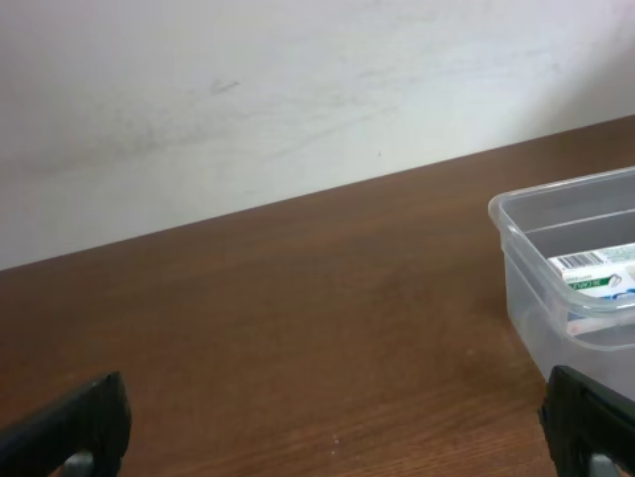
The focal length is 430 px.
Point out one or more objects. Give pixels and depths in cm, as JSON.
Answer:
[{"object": "pale wall", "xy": [311, 92], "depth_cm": 56.3}, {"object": "container", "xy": [537, 305], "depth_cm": 25.6}]

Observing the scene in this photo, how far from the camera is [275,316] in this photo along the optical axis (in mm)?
402

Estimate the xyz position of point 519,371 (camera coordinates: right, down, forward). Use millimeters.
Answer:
(139, 91, 286)

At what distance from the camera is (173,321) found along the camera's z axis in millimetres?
431

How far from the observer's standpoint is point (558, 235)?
0.969 ft

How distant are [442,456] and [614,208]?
0.204 m

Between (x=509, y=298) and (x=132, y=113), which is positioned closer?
(x=509, y=298)

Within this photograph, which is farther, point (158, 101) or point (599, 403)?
point (158, 101)

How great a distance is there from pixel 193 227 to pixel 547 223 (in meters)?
0.462

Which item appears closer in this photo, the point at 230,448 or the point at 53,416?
the point at 53,416

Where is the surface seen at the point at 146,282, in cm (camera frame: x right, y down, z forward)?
(-19.8, 5.1, 50.8)

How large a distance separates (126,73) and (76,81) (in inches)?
2.37

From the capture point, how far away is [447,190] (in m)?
0.544

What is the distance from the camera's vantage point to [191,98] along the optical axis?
0.554 meters

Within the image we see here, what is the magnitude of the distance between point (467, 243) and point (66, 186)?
1.696 feet

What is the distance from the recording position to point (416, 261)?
425mm

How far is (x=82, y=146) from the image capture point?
0.566 metres

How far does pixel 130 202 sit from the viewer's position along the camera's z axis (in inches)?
23.86
